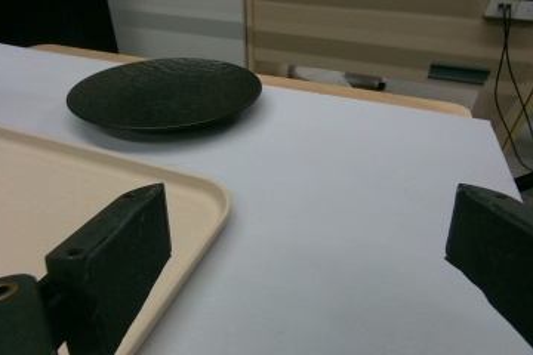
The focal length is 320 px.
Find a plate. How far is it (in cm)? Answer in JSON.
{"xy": [169, 93], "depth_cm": 39.3}
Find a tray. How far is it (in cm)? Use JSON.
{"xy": [43, 182], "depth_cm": 25.0}
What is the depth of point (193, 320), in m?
0.169
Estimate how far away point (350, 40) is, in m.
1.318
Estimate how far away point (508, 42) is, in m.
1.142
